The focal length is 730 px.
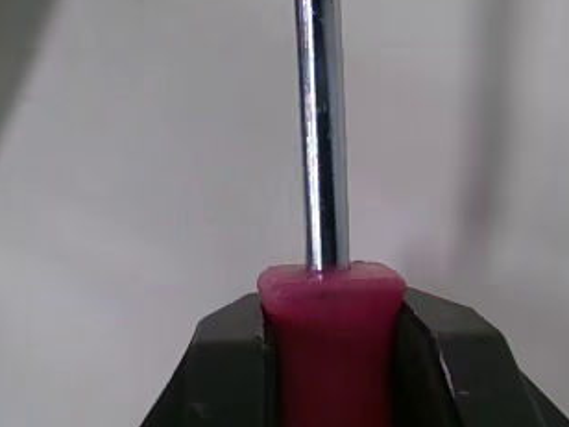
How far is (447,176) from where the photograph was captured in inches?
4.25

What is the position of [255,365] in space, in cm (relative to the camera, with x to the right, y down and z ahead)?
(-0.3, 1.5, 7.2)

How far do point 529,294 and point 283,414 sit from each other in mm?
42

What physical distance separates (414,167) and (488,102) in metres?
0.014

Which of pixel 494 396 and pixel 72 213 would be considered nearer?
pixel 494 396

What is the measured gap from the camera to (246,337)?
77mm

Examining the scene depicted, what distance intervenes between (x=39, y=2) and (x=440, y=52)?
0.067 meters

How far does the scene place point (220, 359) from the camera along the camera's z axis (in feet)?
0.239

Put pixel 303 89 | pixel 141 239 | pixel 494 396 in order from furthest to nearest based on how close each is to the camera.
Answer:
pixel 141 239
pixel 303 89
pixel 494 396

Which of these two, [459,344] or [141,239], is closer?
[459,344]

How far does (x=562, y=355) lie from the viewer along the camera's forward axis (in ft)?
0.335

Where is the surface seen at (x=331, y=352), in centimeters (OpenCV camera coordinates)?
(0.6, 1.6, 8.5)

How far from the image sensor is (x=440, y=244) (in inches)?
4.20

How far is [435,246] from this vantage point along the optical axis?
107mm

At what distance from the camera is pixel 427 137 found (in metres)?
0.109

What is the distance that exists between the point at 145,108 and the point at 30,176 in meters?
0.023

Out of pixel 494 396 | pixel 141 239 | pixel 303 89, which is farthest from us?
pixel 141 239

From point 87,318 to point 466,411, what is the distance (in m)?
0.074

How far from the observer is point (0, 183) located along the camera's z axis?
12.4 centimetres

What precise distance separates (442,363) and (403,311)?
0.054ft

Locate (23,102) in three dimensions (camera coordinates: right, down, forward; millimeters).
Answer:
(-44, -19, 123)

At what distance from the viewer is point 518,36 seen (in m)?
0.107

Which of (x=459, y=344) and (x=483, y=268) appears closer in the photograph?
(x=459, y=344)
